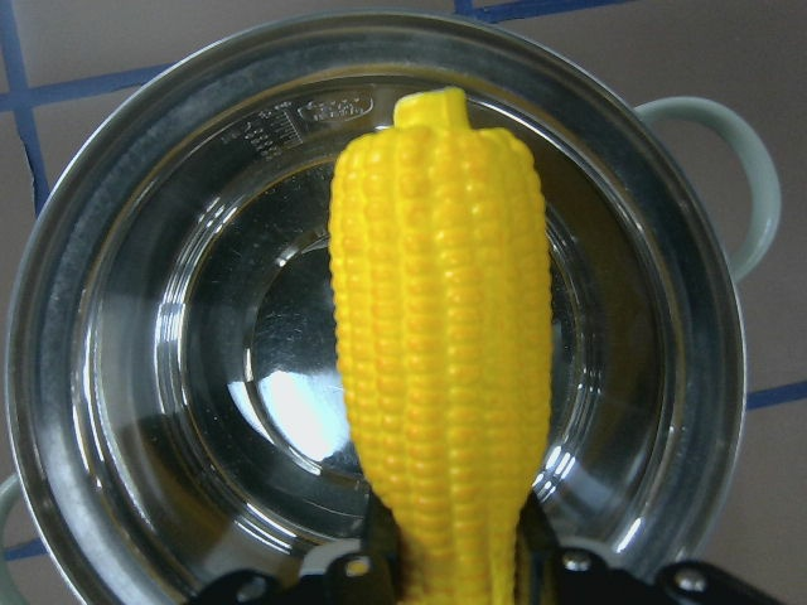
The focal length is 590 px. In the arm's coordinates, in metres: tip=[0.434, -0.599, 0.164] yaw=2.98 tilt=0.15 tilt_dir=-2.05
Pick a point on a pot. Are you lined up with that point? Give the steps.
Pot: pixel (183, 450)
Where the gripper would land: (449, 515)
Offset right in the picture: about -0.103 m
Offset up in the picture: about 0.002 m
Picture right, in the arm's axes = (cos(yaw), sin(yaw)) = (cos(2.98), sin(2.98)) = (-0.987, 0.161)
Picture up, in the arm's axes = (-sin(yaw), cos(yaw)) = (-0.161, -0.987)
Move = offset right * picture right + offset up * picture up = -0.103 * (-0.987, 0.161) + 0.002 * (-0.161, -0.987) = (0.101, -0.019) m
Target = tip + move = (0.434, -0.599) + (0.101, -0.019) = (0.535, -0.618) m
Length of the move = sqrt(0.101^2 + (-0.019)^2) = 0.103 m
Lined up (within 0.02 m)? 0.103 >= 0.02, so no
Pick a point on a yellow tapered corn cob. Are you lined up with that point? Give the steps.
Yellow tapered corn cob: pixel (441, 248)
Where the gripper would land: (449, 515)
Offset right in the picture: about -0.004 m
Offset up in the picture: about 0.067 m
Picture right, in the arm's axes = (cos(yaw), sin(yaw)) = (cos(2.98), sin(2.98)) = (-0.987, 0.161)
Picture up, in the arm's axes = (-sin(yaw), cos(yaw)) = (-0.161, -0.987)
Move = offset right * picture right + offset up * picture up = -0.004 * (-0.987, 0.161) + 0.067 * (-0.161, -0.987) = (-0.007, -0.067) m
Target = tip + move = (0.434, -0.599) + (-0.007, -0.067) = (0.427, -0.666) m
Length of the move = sqrt((-0.007)^2 + (-0.067)^2) = 0.067 m
Lined up (within 0.02 m)? 0.067 >= 0.02, so no
